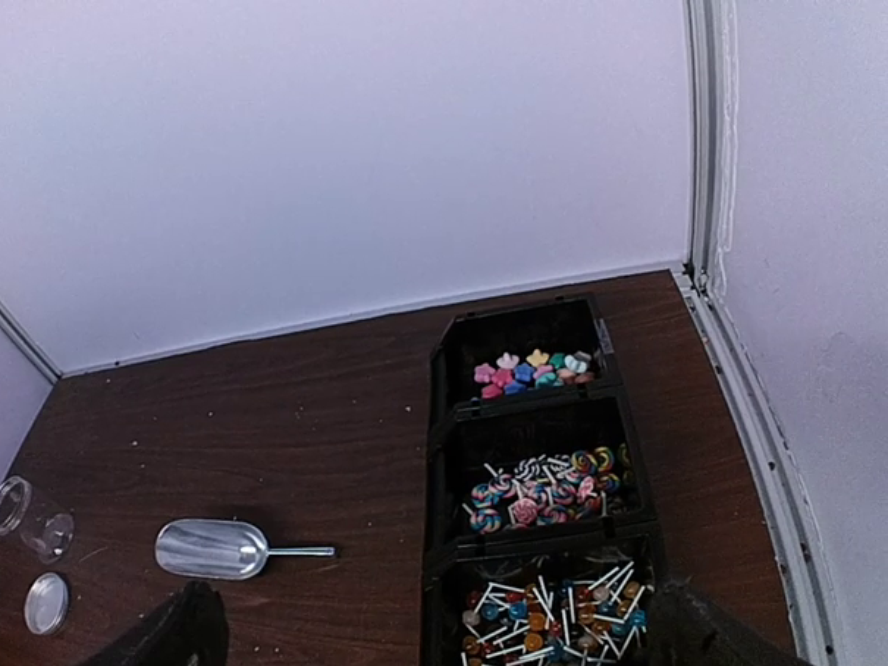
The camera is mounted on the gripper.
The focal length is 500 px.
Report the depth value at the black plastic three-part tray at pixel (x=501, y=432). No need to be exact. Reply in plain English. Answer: About 41 centimetres.
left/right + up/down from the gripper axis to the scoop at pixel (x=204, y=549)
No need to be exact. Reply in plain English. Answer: Move the gripper 21 centimetres left and 26 centimetres down.
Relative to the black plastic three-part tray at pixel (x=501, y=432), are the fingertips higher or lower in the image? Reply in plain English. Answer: In the image, the fingertips appear lower than the black plastic three-part tray at pixel (x=501, y=432).
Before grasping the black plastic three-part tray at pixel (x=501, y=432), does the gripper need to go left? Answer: nope
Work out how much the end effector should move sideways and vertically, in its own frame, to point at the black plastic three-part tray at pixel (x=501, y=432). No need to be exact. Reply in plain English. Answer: You'd move 6 centimetres right and 14 centimetres down.
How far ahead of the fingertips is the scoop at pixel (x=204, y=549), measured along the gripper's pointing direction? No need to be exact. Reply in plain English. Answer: Approx. 24 centimetres.
